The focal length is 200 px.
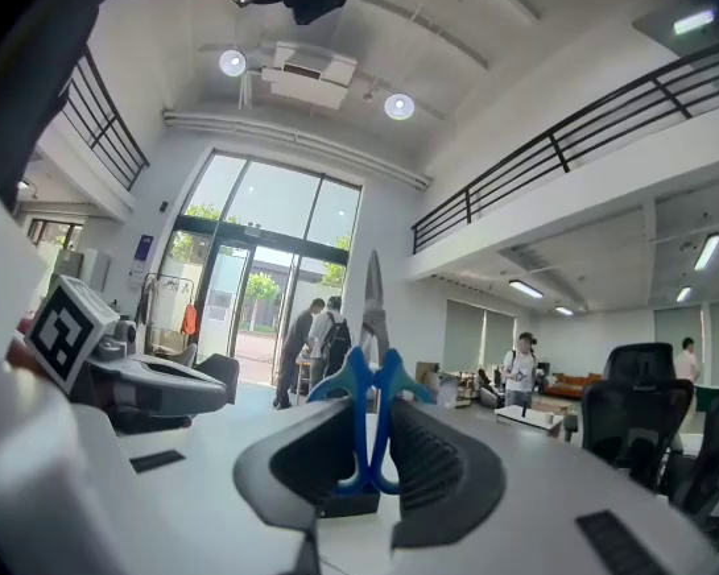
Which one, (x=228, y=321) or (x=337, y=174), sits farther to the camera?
(x=337, y=174)

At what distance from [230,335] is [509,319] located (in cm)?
722.3

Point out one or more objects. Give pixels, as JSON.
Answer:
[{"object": "scissors", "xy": [371, 356]}]

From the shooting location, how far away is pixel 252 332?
333.4cm

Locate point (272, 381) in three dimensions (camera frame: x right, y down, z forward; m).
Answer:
(-1.602, 1.680, 3.255)

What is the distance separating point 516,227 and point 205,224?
482.6cm

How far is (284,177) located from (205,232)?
198.2cm

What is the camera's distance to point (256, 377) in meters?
3.19

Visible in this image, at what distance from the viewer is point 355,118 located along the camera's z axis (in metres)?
3.89

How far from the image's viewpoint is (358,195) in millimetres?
4482

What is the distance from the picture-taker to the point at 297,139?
3497 millimetres

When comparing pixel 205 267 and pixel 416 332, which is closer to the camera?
pixel 205 267

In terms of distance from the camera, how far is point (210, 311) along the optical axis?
10.042 ft

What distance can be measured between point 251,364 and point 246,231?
7.936 ft

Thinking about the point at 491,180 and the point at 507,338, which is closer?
the point at 491,180

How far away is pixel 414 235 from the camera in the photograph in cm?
433.2

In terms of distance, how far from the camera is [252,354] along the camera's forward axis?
128.31 inches

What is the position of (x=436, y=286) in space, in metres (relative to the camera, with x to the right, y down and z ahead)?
(1.754, -0.026, 4.361)
